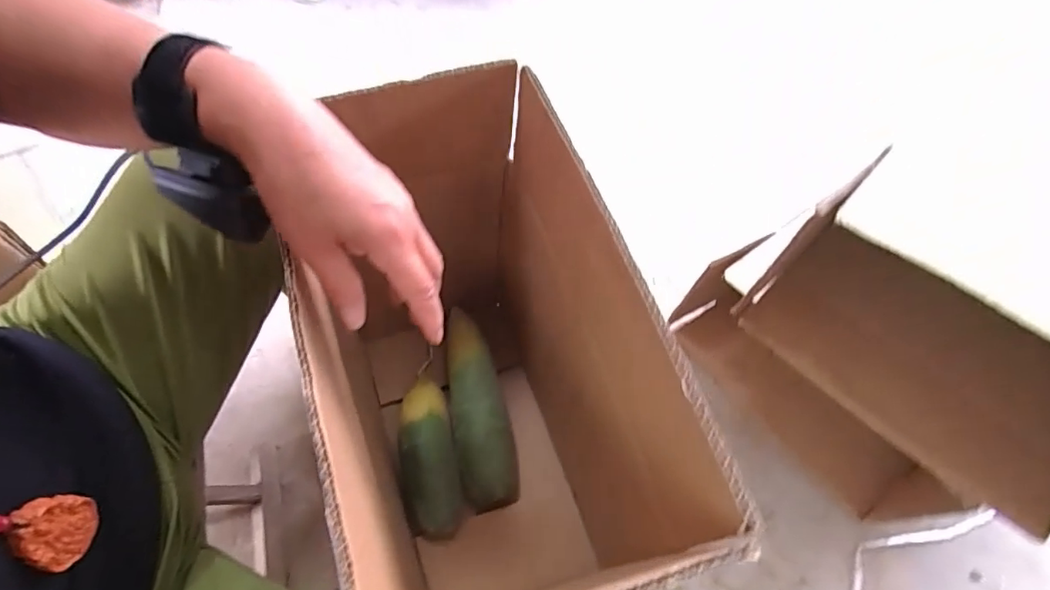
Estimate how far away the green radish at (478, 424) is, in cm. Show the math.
Opposite edges: (458, 308), (496, 510)
Physical size ≈ 22.5 cm
Size in the image = √((496 − 458)² + (510 − 308)²) = 206 px
Focal length ≈ 530 px
Depth = focal length × physical size ÷ size in the image = 530 × 22.5 ÷ 206 = 57.9 cm
